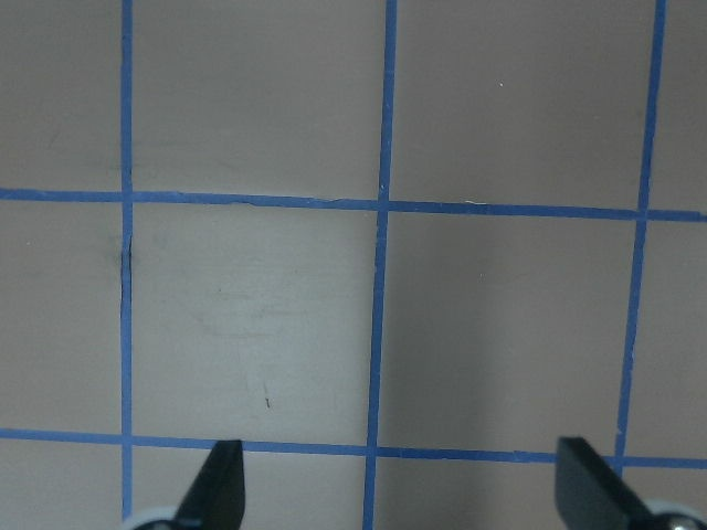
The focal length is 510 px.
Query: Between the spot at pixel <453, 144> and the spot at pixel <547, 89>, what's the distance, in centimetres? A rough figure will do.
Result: A straight line from the spot at pixel <453, 144> to the spot at pixel <547, 89> would be 10 centimetres long.
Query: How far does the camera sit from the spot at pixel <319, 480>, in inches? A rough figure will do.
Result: From the viewpoint of this photo, the spot at pixel <319, 480> is 20 inches away.
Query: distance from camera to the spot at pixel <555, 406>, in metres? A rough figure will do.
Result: The camera sees the spot at pixel <555, 406> at a depth of 0.49 metres.
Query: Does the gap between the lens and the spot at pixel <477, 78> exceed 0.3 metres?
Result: yes
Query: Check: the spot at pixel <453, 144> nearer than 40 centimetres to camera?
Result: no
